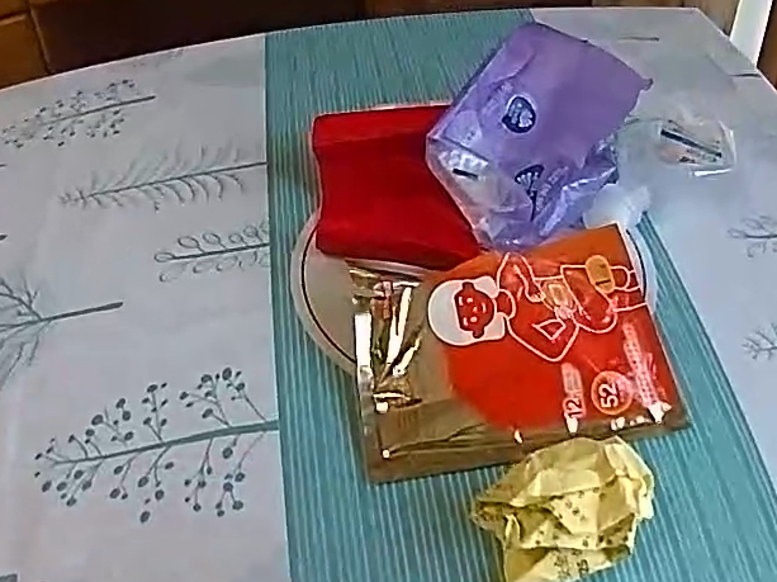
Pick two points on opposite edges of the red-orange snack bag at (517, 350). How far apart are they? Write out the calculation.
True span ≈ 16.0 cm
Edge pixels: (357, 376), (655, 328)
Span in pixels = √((655 − 357)² + (376 − 328)²) = 302 px
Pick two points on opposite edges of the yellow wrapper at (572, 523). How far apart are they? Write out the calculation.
True span ≈ 6.1 cm
Edge pixels: (542, 450), (592, 572)
Span in pixels = √((592 − 542)² + (572 − 450)²) = 132 px
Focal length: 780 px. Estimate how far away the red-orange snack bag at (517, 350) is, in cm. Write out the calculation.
Depth = focal length × true span / span in pixels = 780 × 16.0 / 302 = 41.3 cm
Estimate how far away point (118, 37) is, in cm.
106.8
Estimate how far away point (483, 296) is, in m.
0.404
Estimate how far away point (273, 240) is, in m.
0.484
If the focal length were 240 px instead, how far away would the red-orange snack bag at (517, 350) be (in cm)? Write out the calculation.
Depth = focal length × true span / span in pixels = 240 × 16.0 / 302 = 12.7 cm
